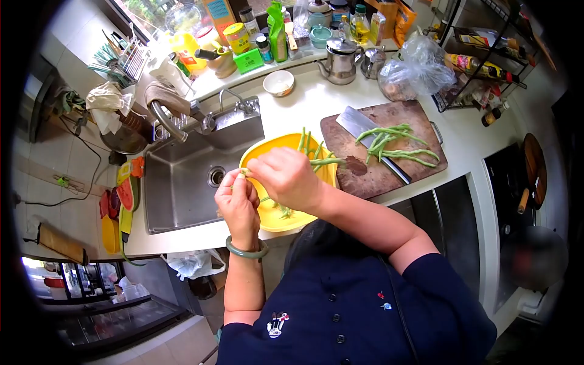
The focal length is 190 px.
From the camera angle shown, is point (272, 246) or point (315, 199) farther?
point (272, 246)

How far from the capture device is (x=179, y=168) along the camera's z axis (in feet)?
2.872

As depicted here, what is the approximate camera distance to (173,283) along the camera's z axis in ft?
4.298

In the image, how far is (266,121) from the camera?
0.679 m

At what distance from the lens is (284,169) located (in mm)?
243

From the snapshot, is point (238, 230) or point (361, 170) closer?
point (238, 230)

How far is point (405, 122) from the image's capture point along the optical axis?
54.1 centimetres

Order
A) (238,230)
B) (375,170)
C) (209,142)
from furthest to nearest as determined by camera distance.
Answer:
(209,142) → (375,170) → (238,230)

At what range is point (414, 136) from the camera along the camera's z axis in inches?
20.40

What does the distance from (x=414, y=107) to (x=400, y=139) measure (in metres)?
0.168

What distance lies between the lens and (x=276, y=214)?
21.29 inches

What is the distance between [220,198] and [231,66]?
0.581 m

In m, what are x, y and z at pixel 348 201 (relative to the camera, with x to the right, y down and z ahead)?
(0.080, 0.041, 0.289)

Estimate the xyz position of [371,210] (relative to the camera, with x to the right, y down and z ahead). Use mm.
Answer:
(117, 56, 279)

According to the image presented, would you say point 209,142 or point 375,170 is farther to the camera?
point 209,142

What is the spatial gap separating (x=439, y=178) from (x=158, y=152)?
4.894 ft

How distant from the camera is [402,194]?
534 millimetres

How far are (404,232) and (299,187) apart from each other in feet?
0.644

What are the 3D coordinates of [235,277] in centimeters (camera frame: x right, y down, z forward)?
(-11.1, 18.1, 28.4)

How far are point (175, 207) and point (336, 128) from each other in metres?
0.900

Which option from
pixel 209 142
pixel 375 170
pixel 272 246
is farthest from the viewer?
pixel 272 246

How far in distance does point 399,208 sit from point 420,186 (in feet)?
4.195

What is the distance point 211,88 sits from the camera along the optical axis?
0.627 metres
